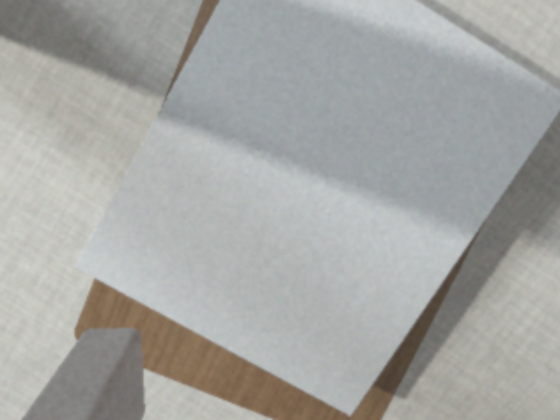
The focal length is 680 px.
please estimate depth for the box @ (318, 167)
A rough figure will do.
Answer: about 366 millimetres
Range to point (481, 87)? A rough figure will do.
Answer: about 350 millimetres
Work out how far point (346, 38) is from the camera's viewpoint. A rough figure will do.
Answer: about 346 millimetres
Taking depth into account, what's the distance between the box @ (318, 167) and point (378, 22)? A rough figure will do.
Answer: about 83 millimetres
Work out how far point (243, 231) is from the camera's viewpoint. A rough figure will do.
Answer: about 378 millimetres
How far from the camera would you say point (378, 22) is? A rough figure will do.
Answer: about 343 millimetres
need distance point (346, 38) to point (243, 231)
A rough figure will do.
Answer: about 119 millimetres
